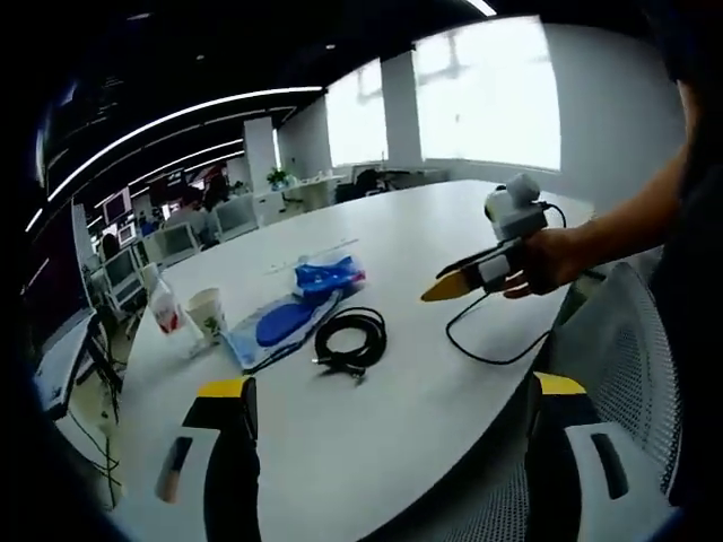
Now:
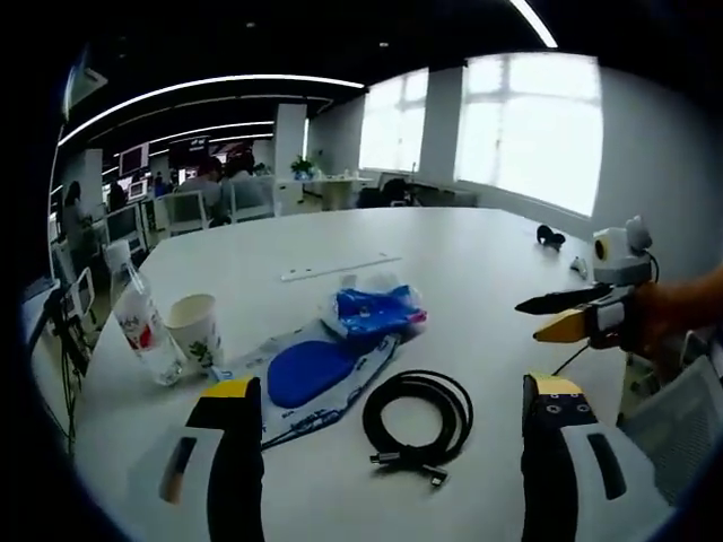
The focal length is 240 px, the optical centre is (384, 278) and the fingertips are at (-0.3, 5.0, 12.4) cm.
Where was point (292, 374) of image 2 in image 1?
[270, 326]
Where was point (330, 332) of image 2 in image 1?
[296, 297]
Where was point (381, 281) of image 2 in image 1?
[332, 257]
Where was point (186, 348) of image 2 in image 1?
[202, 324]
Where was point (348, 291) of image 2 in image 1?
[303, 266]
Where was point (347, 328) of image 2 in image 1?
[303, 289]
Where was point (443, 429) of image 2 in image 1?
[365, 342]
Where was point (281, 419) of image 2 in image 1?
[264, 352]
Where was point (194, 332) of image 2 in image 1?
[207, 310]
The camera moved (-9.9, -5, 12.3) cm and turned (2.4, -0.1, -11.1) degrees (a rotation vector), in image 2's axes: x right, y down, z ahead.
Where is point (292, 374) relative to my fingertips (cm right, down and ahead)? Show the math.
Same point in image 1: (270, 326)
Lens distortion: too large to triangulate
Estimated depth ≈ 23.6 cm
Right of the camera ≈ -10.3 cm
Down from the camera ≈ 10.6 cm
From the fingertips = (right, down, depth) - fingertips = (-10.3, 10.6, 23.6) - (-0.3, 5.0, 12.4) = (-10.0, 5.6, 11.2) cm
Between the fingers? no
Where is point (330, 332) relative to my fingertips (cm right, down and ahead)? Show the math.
Same point in image 1: (296, 297)
Lens distortion: small
Without the rotation = (296, 297) rotated by (-2.4, 0.1, 11.1) degrees = (293, 290)
Shift in y = 290 - 332 = -42 px
Pixels from centre = 290 - 278 = 12 px
Depth = (focal length × move down - pixels from centre × move ahead) / shift = (240 × (-5) - 12 × 12.3) / (-42) = (-1200 - 147.6) / (-42) = -1347.6 / (-42) = 32.1 cm
Right of the camera ≈ -7.6 cm
Down from the camera ≈ 7.5 cm
From the fingertips = (right, down, depth) - fingertips = (-7.6, 7.5, 32.1) - (-0.3, 5.0, 12.4) = (-7.3, 2.5, 19.7) cm
Between the fingers? no
